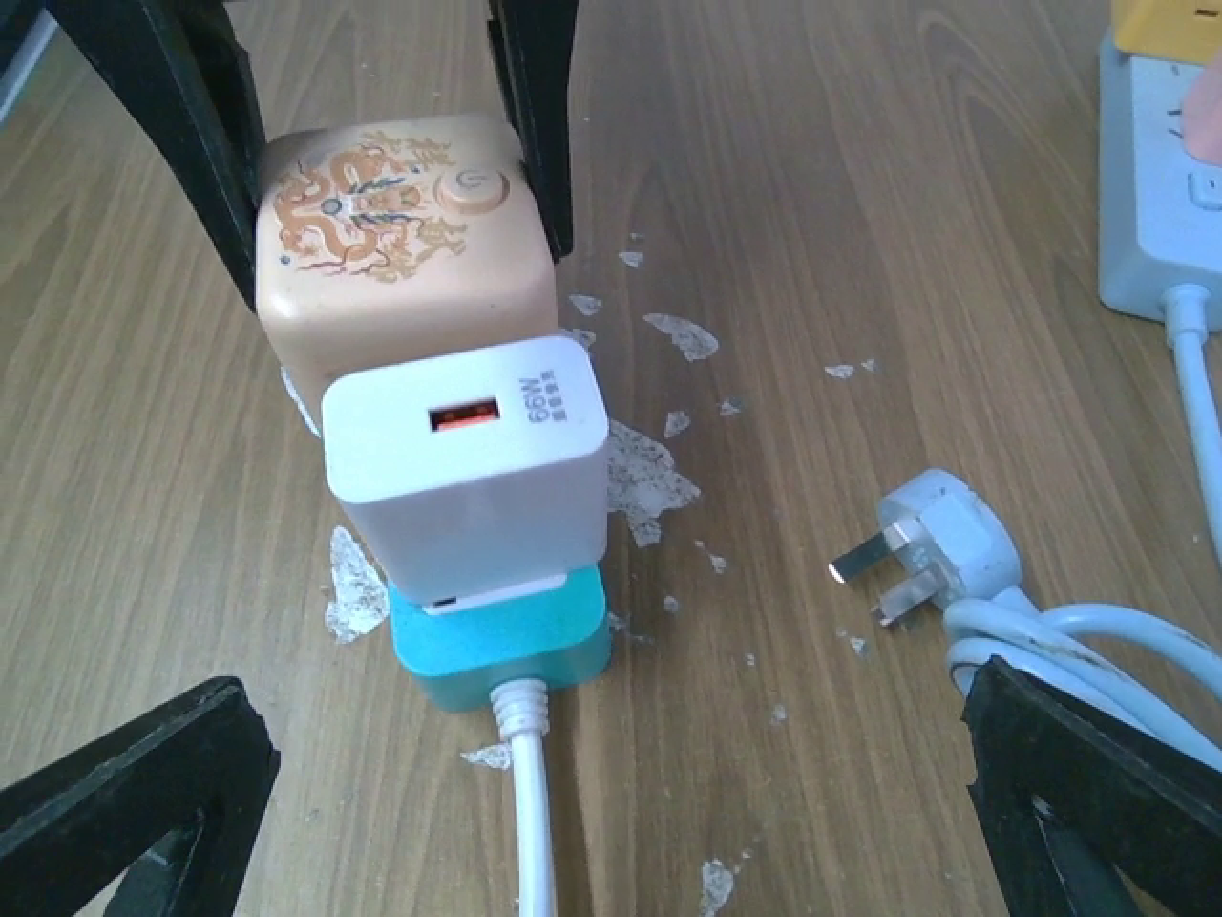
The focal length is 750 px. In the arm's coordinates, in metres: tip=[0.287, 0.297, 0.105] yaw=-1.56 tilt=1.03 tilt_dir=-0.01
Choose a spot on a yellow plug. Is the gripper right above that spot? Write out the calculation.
Yellow plug: at (1173, 29)
Spot straight below the gripper: (607, 816)
Gap right in the picture: about 0.212 m
Gap up in the picture: about 0.259 m
Picture right, in the arm's axes = (cos(yaw), sin(yaw)) = (cos(-1.56), sin(-1.56)) = (0.011, -1.000)
Picture up, in the arm's axes = (-sin(yaw), cos(yaw)) = (1.000, 0.011)
Move = gap right * picture right + gap up * picture up = 0.212 * (0.011, -1.000) + 0.259 * (1.000, 0.011) = (0.261, -0.209) m
Goal = tip + move = (0.287, 0.297) + (0.261, -0.209) = (0.548, 0.088) m
Length of the move = sqrt(0.261^2 + (-0.209)^2) = 0.334 m
Lined up (within 0.02 m)? 0.334 >= 0.02, so no
